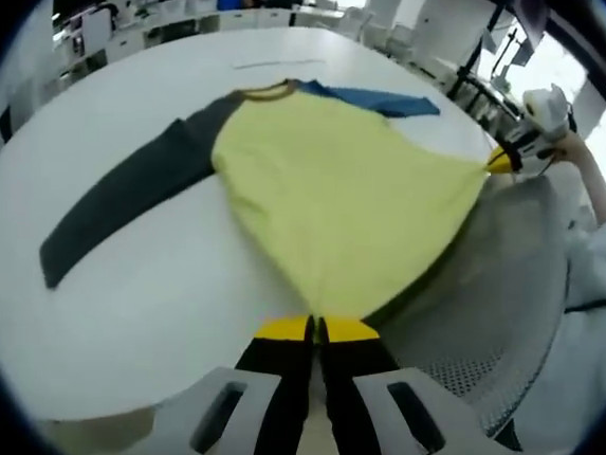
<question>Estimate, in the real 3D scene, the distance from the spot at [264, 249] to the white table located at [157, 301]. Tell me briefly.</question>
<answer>Just about 12.6 cm.</answer>
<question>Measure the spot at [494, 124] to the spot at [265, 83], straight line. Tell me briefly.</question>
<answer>Roughly 218.6 cm.</answer>
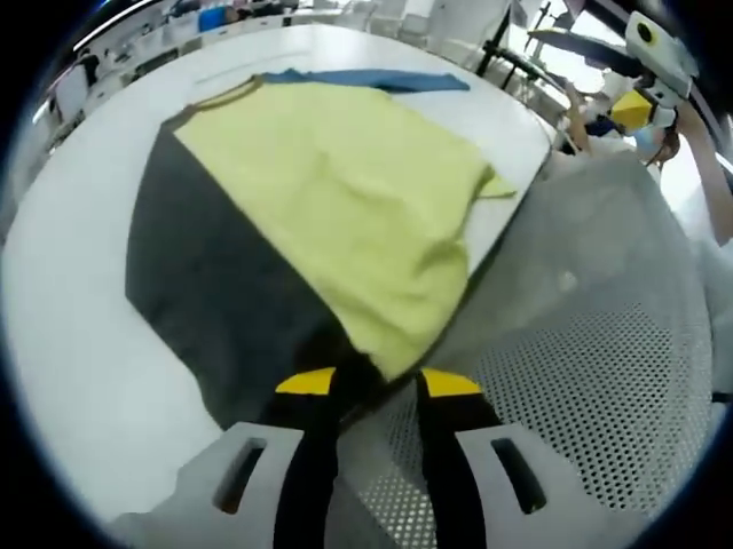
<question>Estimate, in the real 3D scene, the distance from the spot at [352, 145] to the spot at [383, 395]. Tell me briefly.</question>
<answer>Just about 21.5 cm.</answer>
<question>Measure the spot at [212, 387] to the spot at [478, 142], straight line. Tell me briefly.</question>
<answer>Roughly 38.2 cm.</answer>
